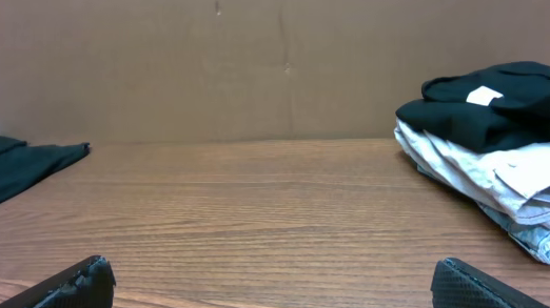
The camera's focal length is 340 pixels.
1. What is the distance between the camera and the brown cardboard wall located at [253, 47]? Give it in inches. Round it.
about 23 inches
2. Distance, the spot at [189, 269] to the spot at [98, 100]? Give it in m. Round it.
about 0.47 metres
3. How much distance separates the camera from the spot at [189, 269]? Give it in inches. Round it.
about 14 inches
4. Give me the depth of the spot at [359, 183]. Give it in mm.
about 488 millimetres
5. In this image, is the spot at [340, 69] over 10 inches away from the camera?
yes
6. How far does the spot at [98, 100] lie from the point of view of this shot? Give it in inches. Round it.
about 27 inches
